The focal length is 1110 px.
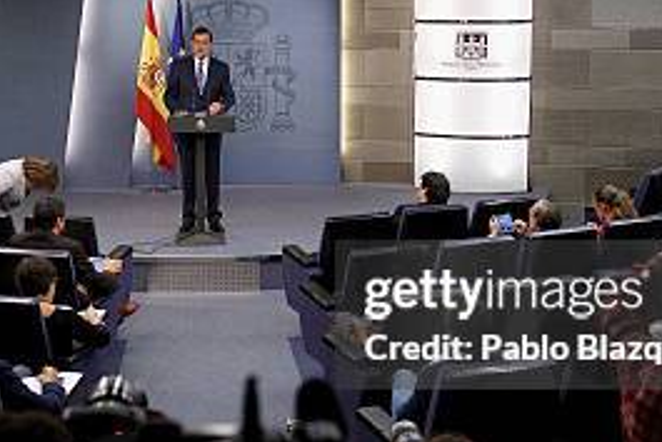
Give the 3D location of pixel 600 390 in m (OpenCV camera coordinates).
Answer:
(0.98, 0.62, 4.31)

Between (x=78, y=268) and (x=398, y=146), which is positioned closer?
(x=78, y=268)

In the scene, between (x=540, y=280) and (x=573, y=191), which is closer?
(x=540, y=280)

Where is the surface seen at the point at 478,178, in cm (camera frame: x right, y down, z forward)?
(153, -46, 1192)

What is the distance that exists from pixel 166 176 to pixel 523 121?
12.5 feet

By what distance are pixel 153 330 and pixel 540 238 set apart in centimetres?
285

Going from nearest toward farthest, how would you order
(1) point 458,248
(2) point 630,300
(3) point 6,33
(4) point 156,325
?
(2) point 630,300 → (1) point 458,248 → (4) point 156,325 → (3) point 6,33

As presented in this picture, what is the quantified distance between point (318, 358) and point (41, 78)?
6.39 meters

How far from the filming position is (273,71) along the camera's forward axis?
11.9m

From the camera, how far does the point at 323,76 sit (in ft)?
39.7

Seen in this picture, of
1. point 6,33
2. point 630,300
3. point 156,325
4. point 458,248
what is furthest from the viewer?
point 6,33

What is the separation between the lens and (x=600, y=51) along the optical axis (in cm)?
1205

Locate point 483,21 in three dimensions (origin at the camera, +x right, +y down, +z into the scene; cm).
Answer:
(156, -207, 1163)

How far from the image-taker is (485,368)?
4.17m

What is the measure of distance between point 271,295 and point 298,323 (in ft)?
2.48

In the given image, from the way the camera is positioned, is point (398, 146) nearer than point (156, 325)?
No

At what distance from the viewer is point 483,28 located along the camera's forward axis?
38.2 feet

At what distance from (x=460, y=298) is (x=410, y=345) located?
0.33 m

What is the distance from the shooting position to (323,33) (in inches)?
474

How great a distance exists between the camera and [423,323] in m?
5.46

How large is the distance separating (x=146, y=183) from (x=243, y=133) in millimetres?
1184

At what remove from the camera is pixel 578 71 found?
1208cm

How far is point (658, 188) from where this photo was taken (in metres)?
9.02
